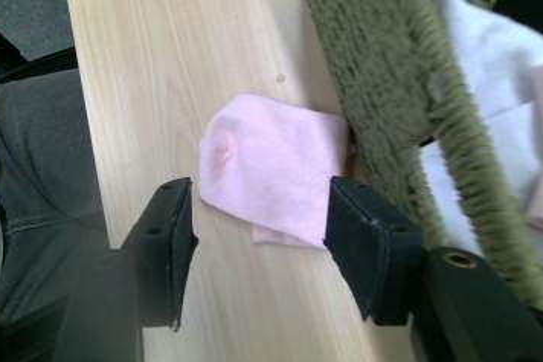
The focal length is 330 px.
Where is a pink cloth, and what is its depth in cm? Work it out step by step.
Position in the image: (273, 144)
Opposite edges: (253, 228), (285, 104)
Apparent size = √((285 - 253)² + (228 - 104)²) = 128 px
True size ≈ 8.4 cm
Depth = focal length · true size / apparent size = 330 · 8.4 / 128 = 21.7 cm
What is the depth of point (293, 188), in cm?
21.6
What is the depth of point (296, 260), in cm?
21.6
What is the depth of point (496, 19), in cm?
17.3
